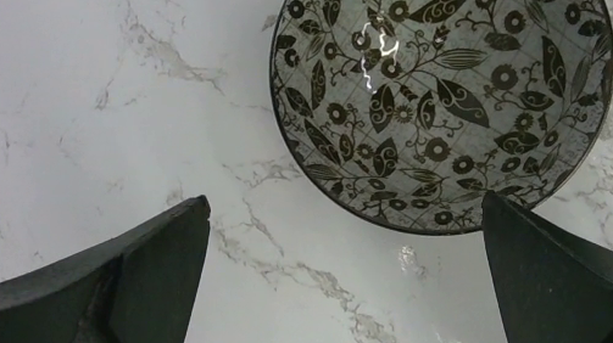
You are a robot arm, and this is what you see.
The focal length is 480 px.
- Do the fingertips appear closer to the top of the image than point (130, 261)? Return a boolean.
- true
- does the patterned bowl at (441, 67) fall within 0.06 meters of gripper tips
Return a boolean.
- false
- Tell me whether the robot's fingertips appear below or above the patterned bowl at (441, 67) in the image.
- below
